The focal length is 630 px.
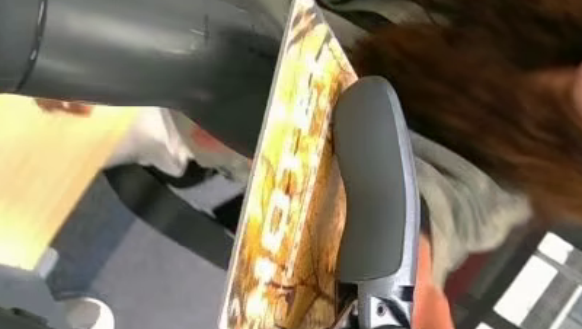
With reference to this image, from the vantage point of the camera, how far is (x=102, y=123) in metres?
0.65

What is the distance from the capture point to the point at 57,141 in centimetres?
62.0

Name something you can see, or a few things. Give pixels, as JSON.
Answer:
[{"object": "patterned room key", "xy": [287, 187]}]

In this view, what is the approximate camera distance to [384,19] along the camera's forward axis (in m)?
0.81

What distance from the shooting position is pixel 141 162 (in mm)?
920

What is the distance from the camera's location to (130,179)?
0.91 m

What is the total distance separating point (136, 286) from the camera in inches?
86.50

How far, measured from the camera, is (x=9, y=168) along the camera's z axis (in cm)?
59.6
